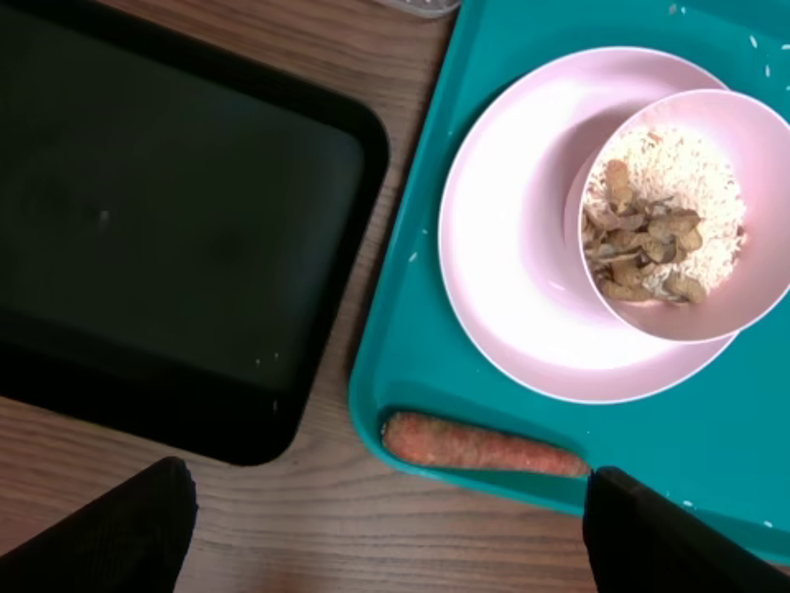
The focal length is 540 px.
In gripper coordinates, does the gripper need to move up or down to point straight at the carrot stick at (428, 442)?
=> Down
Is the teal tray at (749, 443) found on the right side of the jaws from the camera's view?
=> Yep
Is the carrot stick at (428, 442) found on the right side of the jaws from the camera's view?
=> Yep
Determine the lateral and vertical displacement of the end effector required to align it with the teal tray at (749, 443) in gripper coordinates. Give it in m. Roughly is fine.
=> 0.22 meters to the right, 0.15 meters down
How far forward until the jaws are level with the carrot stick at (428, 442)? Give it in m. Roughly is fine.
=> About 0.15 meters
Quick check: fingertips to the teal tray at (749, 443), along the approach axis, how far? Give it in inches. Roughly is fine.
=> About 7 inches
